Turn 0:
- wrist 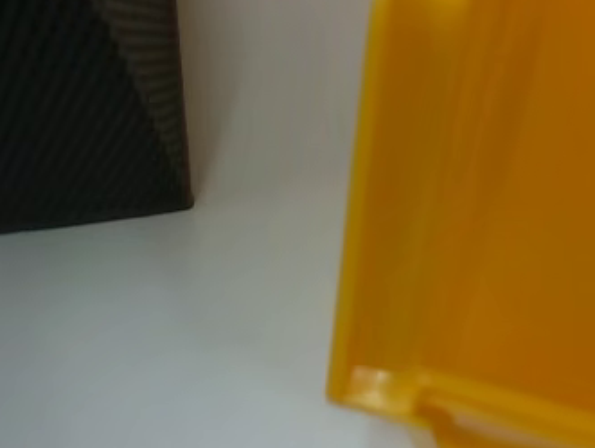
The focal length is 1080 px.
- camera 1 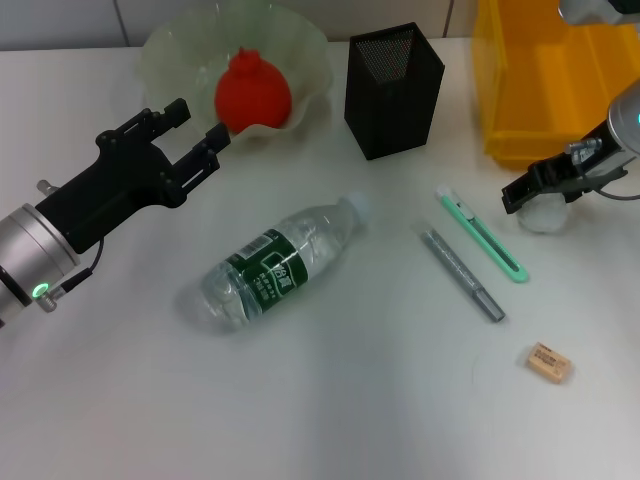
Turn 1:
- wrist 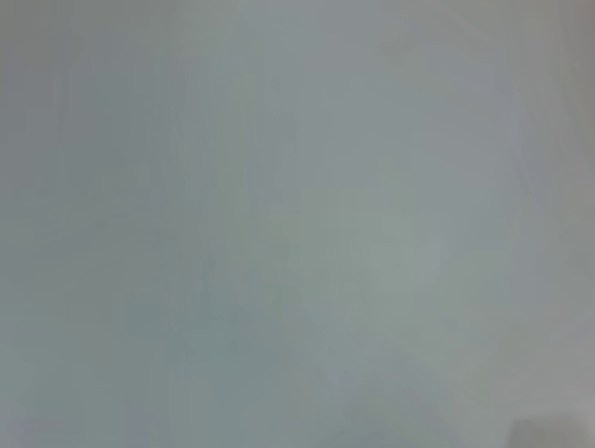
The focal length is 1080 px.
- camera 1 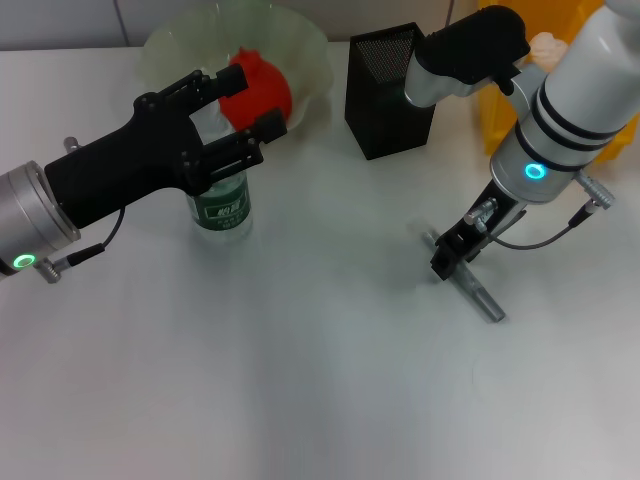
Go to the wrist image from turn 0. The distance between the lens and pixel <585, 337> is 23.0 centimeters.
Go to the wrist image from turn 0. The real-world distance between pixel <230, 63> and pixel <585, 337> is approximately 10.4 centimeters.
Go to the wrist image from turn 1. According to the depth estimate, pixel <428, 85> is 21.3 centimeters from the camera.
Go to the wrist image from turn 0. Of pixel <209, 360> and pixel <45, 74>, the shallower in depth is pixel <45, 74>.
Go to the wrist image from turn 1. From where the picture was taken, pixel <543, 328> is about 20.1 centimeters away.
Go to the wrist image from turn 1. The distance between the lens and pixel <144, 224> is 21.0 centimeters.
